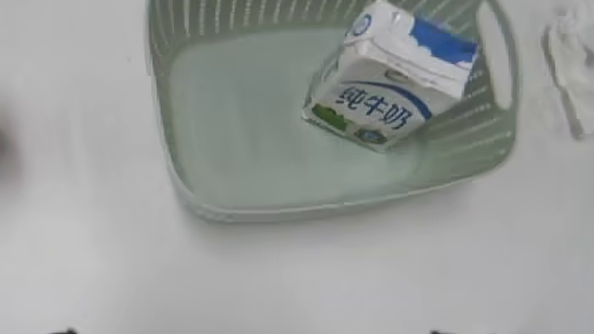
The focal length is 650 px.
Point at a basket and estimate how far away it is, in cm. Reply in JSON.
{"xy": [224, 160], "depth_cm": 44.6}
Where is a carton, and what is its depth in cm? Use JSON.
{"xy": [388, 76], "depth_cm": 35.9}
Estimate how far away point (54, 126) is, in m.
0.433
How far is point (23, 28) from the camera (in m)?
0.441
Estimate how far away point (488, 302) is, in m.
0.454
